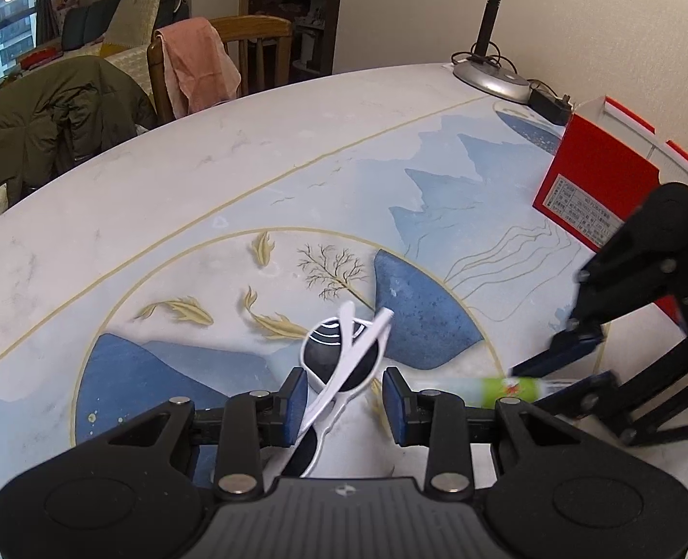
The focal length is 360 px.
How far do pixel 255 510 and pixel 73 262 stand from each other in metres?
0.256

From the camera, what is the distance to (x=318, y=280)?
0.751 feet

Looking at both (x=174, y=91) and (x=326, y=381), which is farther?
(x=174, y=91)

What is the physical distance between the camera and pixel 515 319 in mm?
225

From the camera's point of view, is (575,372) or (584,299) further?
(575,372)

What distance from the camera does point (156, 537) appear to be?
0.123 ft

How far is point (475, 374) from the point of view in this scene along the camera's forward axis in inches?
7.69

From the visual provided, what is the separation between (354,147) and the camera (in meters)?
0.348

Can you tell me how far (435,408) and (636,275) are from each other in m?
0.121

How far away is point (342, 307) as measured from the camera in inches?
8.01

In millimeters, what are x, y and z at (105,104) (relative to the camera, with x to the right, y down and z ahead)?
(-612, -455, 706)

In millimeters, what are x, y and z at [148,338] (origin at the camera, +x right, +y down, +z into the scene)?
(-113, 33, 187)

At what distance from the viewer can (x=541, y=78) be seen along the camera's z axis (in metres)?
0.702

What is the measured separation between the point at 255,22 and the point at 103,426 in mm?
1073

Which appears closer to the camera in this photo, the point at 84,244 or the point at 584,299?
the point at 584,299

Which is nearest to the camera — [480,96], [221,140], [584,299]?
[584,299]

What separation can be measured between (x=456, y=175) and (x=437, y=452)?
314mm

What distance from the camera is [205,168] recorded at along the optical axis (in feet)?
0.988

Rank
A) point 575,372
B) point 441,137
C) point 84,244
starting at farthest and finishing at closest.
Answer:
1. point 441,137
2. point 84,244
3. point 575,372

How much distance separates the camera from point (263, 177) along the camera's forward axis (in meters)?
0.299

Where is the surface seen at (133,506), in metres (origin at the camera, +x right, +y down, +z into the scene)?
(-0.035, 0.037, 0.043)

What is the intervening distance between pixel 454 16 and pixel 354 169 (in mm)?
790

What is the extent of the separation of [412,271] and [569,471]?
196 millimetres
